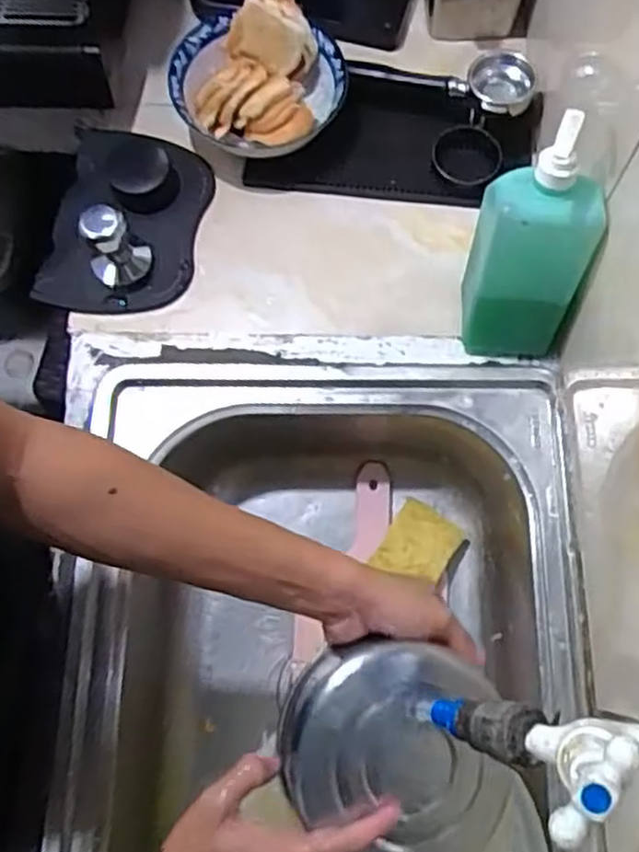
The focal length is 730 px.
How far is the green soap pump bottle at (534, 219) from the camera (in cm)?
59.2
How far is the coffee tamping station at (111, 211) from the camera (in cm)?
69.5
